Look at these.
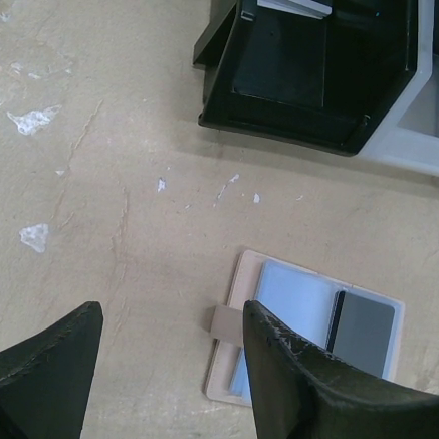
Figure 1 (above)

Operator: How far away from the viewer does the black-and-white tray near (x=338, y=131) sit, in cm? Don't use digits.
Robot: Twenty-six centimetres.
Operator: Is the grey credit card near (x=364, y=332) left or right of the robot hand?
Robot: Right.
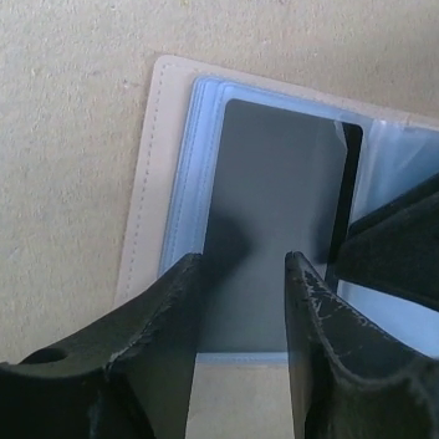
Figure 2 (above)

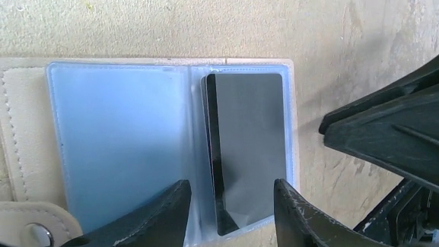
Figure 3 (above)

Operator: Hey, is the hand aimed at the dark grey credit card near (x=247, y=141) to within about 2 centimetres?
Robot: Yes.
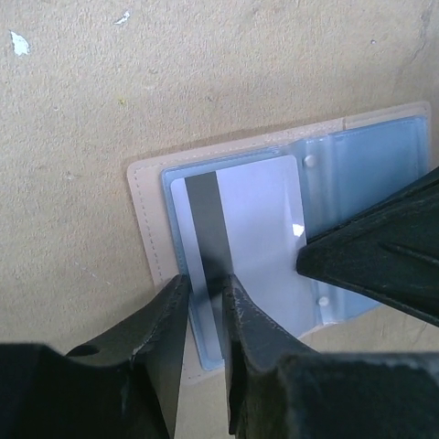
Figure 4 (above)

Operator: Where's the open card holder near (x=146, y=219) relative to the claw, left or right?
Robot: Left.
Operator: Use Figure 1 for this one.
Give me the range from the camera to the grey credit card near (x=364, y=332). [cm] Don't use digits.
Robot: Thirty centimetres.
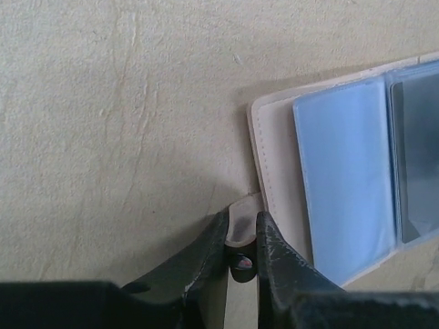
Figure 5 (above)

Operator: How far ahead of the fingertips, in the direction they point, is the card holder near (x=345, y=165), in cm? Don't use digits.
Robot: Three centimetres.
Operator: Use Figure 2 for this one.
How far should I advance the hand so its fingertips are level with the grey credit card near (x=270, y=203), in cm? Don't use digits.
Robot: Three centimetres.
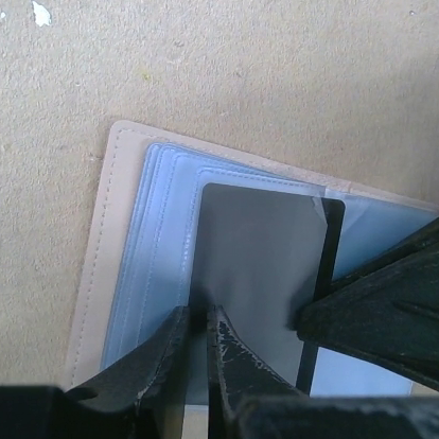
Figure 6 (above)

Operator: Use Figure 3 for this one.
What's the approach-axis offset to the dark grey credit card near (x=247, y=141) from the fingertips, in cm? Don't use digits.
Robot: Three centimetres.
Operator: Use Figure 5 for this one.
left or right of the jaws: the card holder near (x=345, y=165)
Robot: Right.
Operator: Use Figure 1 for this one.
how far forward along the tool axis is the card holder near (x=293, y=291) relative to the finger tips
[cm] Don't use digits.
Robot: Eight centimetres.
